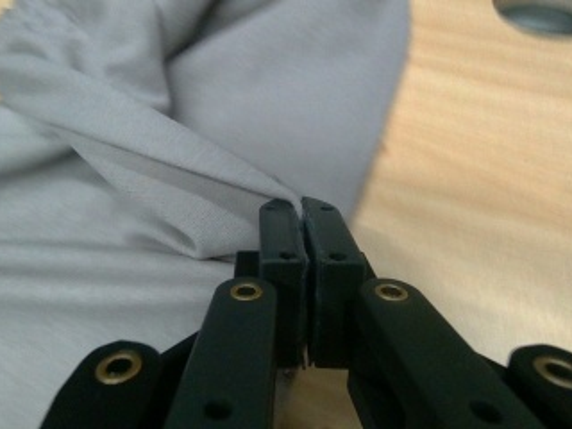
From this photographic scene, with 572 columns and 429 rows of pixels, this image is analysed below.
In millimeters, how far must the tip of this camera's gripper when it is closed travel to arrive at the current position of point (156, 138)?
54

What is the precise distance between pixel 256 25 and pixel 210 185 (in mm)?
88

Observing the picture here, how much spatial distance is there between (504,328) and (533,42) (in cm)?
12.2

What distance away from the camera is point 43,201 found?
123 mm

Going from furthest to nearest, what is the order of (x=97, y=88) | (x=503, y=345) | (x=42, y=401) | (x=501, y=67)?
(x=501, y=67)
(x=97, y=88)
(x=503, y=345)
(x=42, y=401)

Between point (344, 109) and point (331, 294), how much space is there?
88 millimetres

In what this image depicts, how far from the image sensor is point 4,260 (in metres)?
0.11

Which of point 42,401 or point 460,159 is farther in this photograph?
point 460,159

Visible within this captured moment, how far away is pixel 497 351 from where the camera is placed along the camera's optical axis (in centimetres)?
11.1

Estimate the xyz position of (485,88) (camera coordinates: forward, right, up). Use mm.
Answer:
(157, 77, 49)

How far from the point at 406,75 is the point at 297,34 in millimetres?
49

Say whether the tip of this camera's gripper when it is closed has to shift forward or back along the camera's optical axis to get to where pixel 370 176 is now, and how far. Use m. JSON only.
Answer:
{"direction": "forward", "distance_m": 0.021}

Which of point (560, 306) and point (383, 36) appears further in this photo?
point (383, 36)

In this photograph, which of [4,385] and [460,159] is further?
[460,159]

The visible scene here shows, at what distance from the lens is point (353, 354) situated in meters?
0.08

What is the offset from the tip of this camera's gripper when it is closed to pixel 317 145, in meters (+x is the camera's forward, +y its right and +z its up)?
(0.022, 0.010, 0.030)

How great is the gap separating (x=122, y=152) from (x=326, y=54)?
0.09 metres

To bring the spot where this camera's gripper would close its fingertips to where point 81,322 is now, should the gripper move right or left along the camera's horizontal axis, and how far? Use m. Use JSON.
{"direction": "left", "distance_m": 0.053}

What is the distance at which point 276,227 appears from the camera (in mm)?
91

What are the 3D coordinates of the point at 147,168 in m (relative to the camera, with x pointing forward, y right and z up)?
(0.121, -0.044, 0.015)

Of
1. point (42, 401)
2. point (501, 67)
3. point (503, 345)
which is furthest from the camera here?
point (501, 67)

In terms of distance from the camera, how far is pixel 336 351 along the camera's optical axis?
0.262ft

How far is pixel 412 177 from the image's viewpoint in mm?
139

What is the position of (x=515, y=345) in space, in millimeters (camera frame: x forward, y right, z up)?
(112, 63, -36)

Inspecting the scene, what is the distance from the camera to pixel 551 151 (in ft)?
0.46

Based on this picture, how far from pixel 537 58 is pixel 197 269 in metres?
0.16

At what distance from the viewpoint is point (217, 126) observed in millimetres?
146
